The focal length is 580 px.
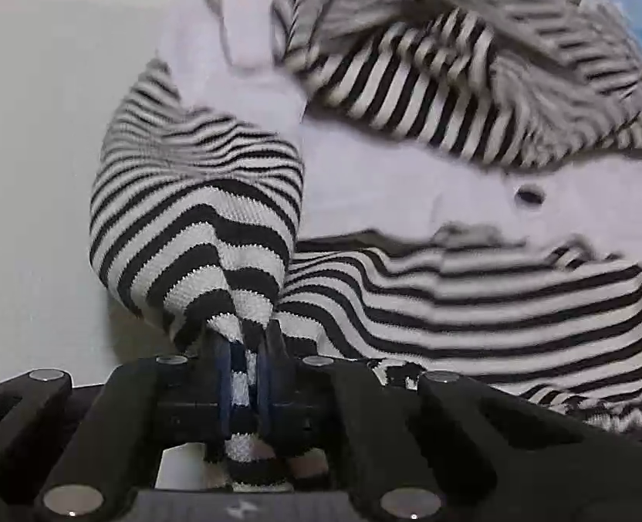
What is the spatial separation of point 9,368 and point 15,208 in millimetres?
96

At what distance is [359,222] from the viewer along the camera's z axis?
1.010 feet

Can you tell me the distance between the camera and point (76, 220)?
298 mm

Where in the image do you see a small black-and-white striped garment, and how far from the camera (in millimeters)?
[455, 173], 360 millimeters

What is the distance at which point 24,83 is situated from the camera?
33.6 centimetres

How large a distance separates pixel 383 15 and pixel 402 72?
4.6cm

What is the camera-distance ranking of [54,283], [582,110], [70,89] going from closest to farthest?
[54,283], [70,89], [582,110]

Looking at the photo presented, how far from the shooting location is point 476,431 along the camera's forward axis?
0.081 meters

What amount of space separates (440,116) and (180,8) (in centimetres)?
21.4

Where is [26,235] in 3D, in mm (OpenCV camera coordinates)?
(-160, -11, 285)

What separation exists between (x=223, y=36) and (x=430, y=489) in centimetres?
37.3

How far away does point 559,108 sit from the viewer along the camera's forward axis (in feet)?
1.276

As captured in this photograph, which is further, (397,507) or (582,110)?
(582,110)

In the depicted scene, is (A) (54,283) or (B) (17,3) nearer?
(A) (54,283)

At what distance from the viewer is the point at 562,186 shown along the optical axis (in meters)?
0.376

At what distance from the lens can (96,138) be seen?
1.074 feet

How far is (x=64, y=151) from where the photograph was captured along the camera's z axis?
31.8 centimetres

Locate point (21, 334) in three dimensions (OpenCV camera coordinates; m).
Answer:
(-0.147, 0.040, 0.258)
